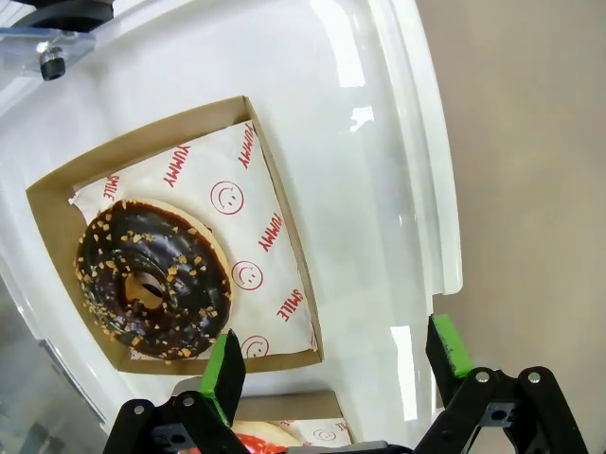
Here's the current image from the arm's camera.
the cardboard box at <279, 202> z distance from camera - 161 mm.
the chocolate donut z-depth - 170 mm.
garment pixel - Not in this picture.
